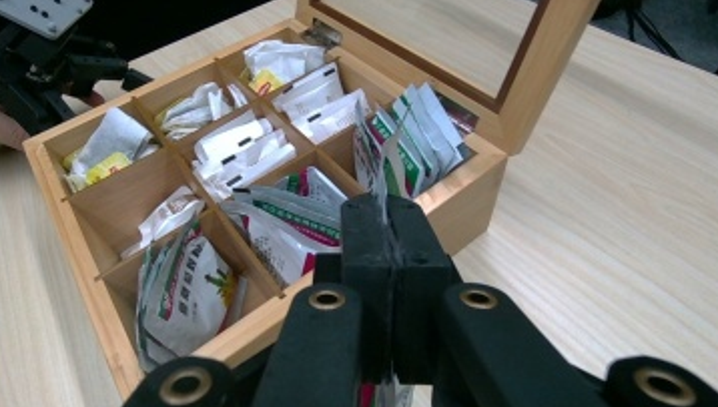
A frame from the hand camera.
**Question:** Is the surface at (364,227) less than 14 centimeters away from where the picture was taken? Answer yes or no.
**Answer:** Yes.

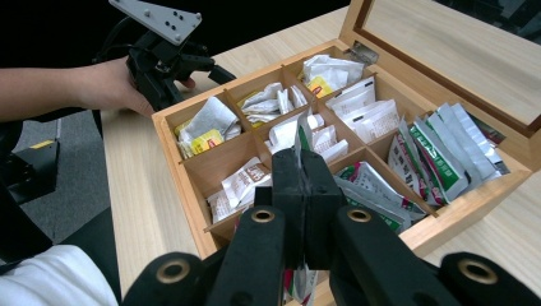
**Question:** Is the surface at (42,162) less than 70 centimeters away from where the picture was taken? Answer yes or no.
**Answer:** No.

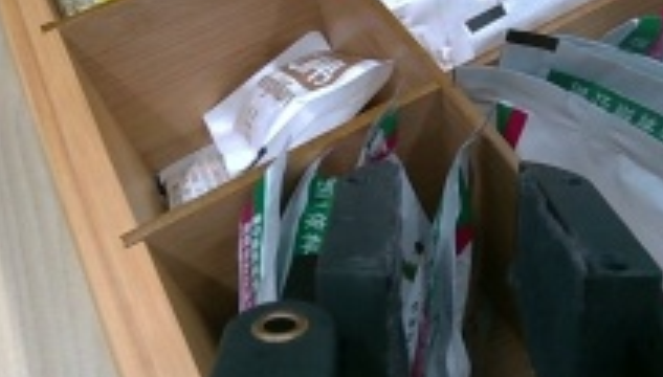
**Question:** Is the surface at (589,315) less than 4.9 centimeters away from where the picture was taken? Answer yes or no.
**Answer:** No.

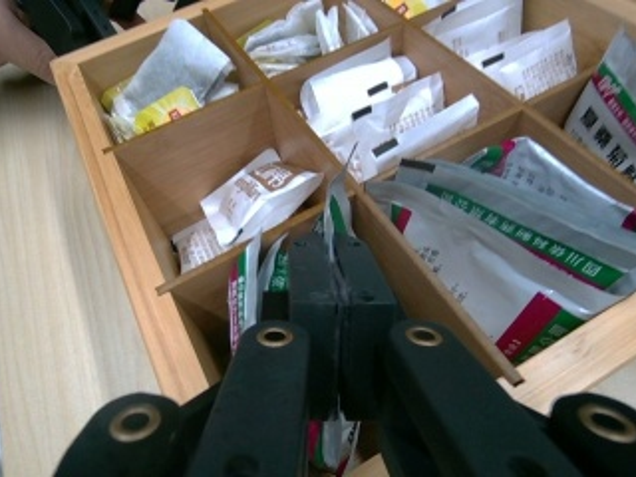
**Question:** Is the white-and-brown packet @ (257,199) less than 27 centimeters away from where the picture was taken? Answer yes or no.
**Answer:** Yes.

